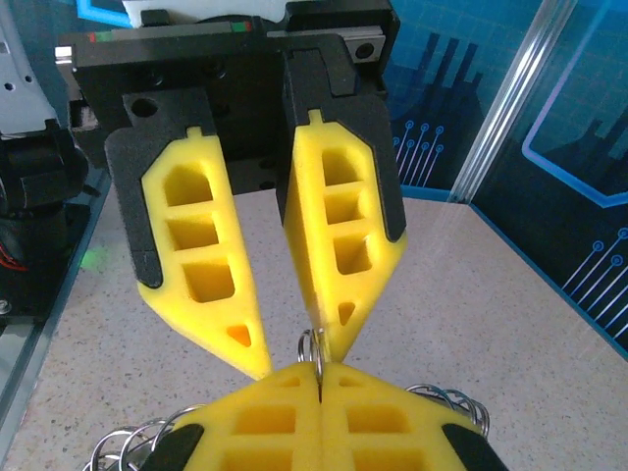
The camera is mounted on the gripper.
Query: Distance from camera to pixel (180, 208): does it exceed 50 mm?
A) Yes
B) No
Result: A
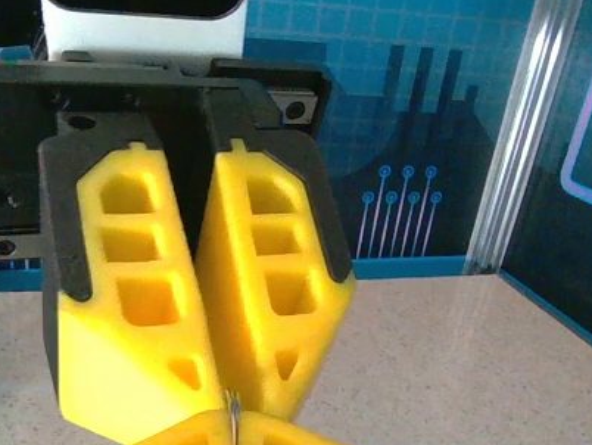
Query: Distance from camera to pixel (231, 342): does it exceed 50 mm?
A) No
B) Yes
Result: B
